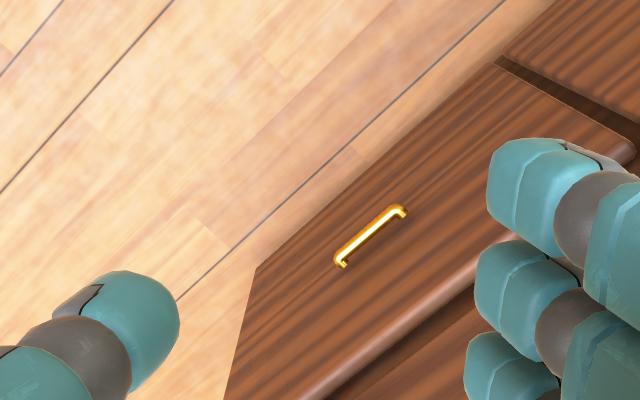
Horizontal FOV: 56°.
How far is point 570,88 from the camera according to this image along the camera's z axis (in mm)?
712

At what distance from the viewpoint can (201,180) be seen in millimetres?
1141

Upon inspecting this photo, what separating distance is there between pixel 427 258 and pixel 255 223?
0.579m

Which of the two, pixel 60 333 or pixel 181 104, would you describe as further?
pixel 181 104

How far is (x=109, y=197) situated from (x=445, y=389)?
0.867m

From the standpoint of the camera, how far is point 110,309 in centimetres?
14.9

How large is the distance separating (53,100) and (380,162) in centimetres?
60.0

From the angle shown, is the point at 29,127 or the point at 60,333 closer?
the point at 60,333

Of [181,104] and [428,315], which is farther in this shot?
[181,104]

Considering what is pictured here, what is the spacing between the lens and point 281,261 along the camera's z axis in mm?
1038

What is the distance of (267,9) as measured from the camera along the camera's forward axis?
1.030 metres

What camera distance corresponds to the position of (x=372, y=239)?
800mm

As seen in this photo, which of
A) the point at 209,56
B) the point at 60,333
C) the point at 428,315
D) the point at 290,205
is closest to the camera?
the point at 60,333

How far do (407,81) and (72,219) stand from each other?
27.20 inches

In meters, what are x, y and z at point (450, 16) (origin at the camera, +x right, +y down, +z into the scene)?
(0.222, -0.313, 1.029)

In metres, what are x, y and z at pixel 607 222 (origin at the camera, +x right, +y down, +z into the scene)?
(0.054, 0.004, 0.113)

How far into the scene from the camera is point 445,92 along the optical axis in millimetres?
1075

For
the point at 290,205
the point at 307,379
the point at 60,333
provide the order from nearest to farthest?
the point at 60,333, the point at 307,379, the point at 290,205

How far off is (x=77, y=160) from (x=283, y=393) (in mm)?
685

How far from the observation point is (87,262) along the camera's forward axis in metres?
1.207

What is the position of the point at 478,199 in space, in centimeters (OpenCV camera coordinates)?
(17.2, -0.1, 65.6)

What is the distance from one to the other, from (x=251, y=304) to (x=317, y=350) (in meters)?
0.326

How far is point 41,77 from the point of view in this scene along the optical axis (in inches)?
42.40
